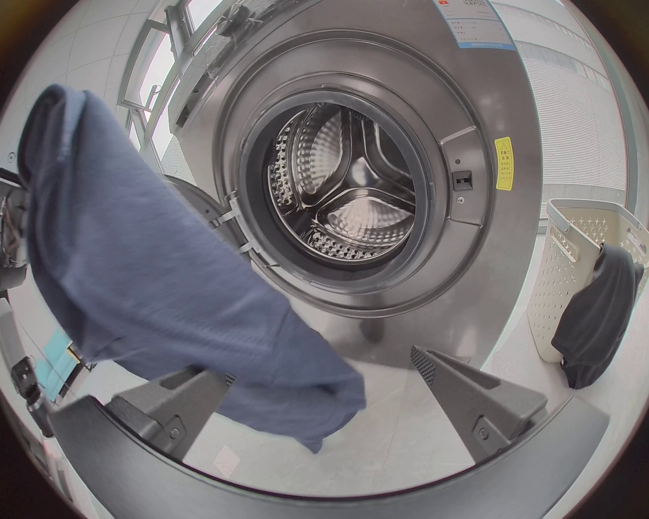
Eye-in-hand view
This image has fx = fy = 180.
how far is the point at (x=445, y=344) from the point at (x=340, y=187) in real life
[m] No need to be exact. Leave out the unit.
0.49
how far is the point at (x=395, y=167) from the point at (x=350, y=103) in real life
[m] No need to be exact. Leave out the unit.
0.31
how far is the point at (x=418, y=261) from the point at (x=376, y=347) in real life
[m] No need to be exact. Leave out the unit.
0.27
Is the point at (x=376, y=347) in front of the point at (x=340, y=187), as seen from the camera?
Yes
